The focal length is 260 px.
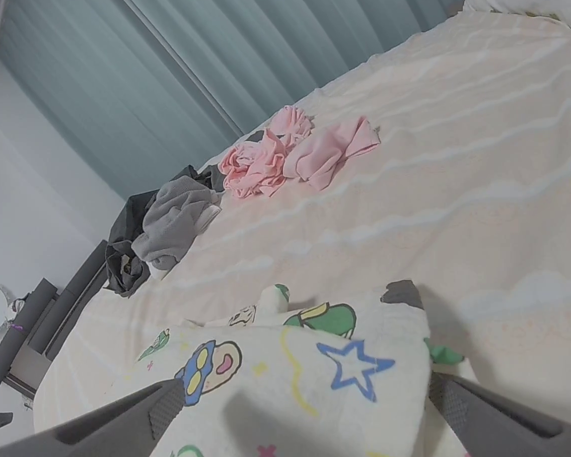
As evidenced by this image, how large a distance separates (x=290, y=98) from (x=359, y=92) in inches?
38.59

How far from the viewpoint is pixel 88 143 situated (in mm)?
2063

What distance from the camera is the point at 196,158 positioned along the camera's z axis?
1863 millimetres

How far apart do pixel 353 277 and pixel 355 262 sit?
0.044 feet

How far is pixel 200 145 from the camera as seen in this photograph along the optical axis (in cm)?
177.7

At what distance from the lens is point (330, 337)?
0.298 ft

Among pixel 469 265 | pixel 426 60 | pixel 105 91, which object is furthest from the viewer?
pixel 105 91

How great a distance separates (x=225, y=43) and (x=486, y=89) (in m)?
1.45

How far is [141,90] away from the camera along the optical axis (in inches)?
62.09

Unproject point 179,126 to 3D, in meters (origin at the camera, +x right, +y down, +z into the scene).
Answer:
(-0.743, -0.717, 1.711)

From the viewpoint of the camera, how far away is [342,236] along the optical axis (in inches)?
8.15

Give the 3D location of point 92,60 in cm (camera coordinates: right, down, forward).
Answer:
(-139.9, -123.9, 147.3)

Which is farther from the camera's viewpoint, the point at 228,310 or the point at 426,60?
the point at 426,60

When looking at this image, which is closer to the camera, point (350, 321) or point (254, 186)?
point (350, 321)

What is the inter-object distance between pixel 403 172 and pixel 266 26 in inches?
53.98

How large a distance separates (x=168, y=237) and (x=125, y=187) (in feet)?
7.70

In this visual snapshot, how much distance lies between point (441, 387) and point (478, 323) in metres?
0.04

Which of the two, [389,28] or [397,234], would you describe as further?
[389,28]

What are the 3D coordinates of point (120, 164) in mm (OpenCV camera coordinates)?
(-1494, -602, 2139)

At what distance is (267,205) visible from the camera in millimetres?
373

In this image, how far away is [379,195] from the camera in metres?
0.22

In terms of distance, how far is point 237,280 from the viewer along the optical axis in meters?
0.26

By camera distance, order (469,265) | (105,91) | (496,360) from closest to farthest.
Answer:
(496,360) < (469,265) < (105,91)
